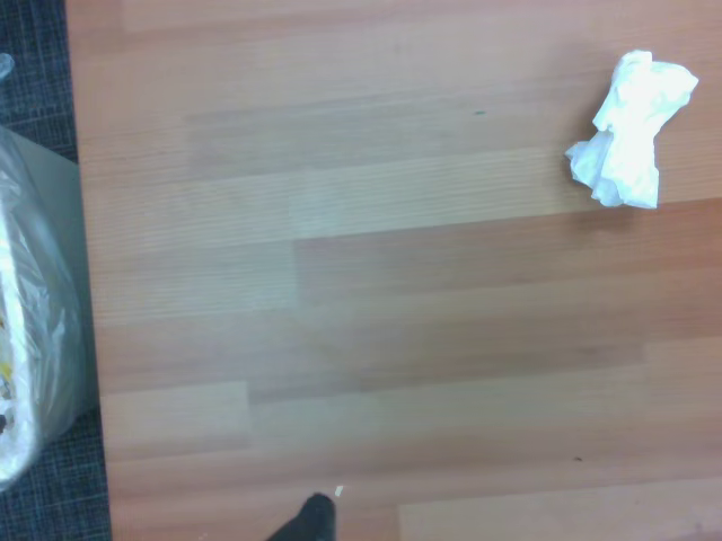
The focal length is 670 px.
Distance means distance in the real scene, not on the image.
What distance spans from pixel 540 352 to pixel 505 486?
0.090 metres

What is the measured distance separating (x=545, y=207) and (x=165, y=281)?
24.6 cm

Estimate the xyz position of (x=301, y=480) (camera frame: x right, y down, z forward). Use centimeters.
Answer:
(-4.5, 13.4, 44.0)

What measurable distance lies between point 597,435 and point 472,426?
8.0 centimetres

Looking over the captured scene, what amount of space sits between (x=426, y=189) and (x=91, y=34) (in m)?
0.230

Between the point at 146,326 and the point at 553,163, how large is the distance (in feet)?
0.914

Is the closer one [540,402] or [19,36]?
[540,402]

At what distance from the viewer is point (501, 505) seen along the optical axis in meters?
0.439

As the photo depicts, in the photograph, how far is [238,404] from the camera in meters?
0.437

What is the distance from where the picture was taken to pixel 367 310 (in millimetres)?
433

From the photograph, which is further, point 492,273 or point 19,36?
point 19,36

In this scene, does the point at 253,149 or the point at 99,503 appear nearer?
the point at 253,149

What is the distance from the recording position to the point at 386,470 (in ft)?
1.440

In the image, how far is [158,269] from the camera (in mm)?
432

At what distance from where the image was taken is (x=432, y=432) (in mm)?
437

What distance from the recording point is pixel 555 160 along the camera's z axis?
0.428 metres

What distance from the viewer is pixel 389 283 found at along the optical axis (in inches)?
16.99

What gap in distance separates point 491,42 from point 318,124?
0.390 ft

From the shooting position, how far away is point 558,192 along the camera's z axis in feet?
1.407

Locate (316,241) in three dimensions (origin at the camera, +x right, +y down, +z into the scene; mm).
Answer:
(-34, -21, 430)

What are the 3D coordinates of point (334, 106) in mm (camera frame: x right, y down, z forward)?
(-23, -106, 426)
